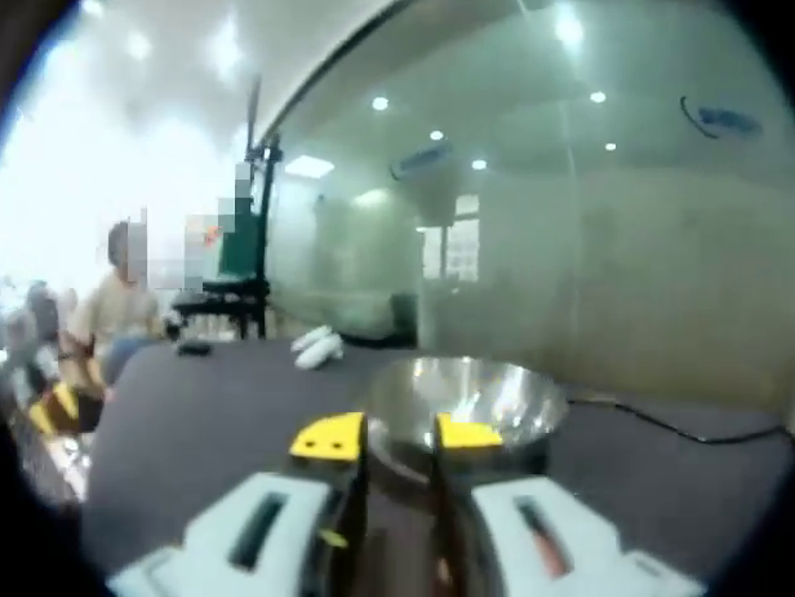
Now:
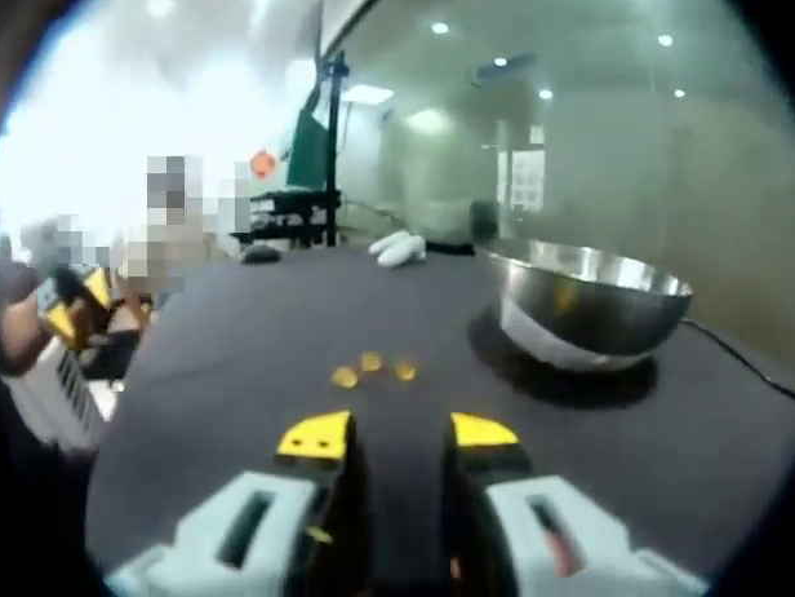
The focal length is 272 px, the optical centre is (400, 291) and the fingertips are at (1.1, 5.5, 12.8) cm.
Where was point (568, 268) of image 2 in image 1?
[449, 382]
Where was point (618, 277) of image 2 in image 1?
[502, 387]
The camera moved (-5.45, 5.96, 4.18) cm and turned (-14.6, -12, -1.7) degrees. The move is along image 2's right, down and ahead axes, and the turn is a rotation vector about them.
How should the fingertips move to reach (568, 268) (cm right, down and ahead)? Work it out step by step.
In image 1: (449, 382)
Lens distortion: too large to triangulate
Depth ≈ 25.4 cm
Right of the camera ≈ 18.2 cm
Down from the camera ≈ -2.6 cm
From the fingertips = (right, down, depth) - fingertips = (18.2, -2.6, 25.4) - (1.1, 5.5, 12.8) = (17.1, -8.1, 12.6) cm
Between the fingers? no
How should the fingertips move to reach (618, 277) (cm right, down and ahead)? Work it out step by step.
In image 1: (502, 387)
Lens distortion: too large to triangulate
Depth ≈ 21.8 cm
Right of the camera ≈ 23.0 cm
Down from the camera ≈ -1.5 cm
From the fingertips = (right, down, depth) - fingertips = (23.0, -1.5, 21.8) - (1.1, 5.5, 12.8) = (21.9, -7.0, 9.0) cm
Between the fingers? no
